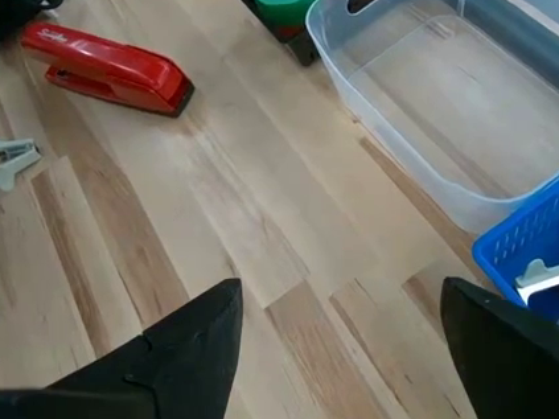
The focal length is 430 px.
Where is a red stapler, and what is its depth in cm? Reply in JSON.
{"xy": [110, 70], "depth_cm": 37.8}
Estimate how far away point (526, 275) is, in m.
0.255
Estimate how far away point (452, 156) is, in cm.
32.0
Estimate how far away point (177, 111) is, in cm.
39.4
